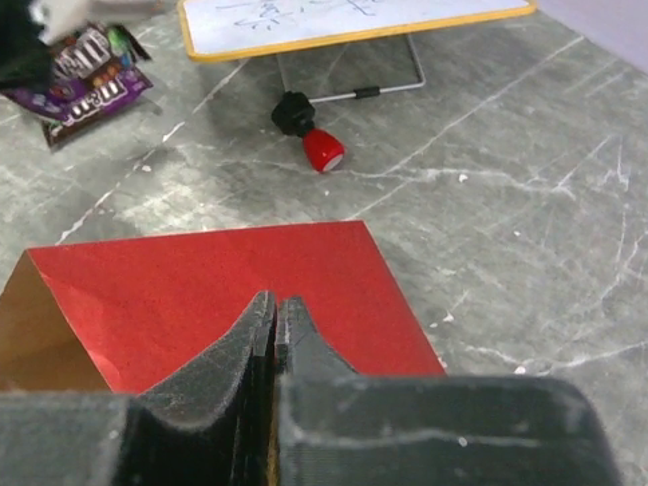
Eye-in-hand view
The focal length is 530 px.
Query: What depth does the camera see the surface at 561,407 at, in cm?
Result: About 4.4 cm
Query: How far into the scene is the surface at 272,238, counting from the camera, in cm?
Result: About 37.2 cm
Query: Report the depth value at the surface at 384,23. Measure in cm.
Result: About 42.9 cm
